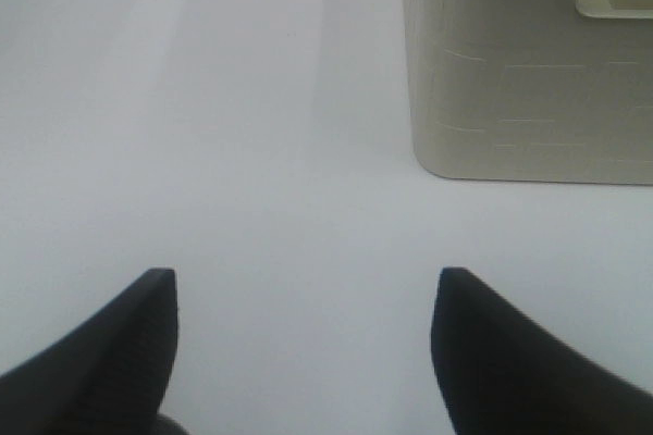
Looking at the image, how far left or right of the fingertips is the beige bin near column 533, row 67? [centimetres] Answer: That's 13.9 cm to the right.
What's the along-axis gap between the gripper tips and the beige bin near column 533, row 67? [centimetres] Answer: 21.8 cm in the pointing direction.
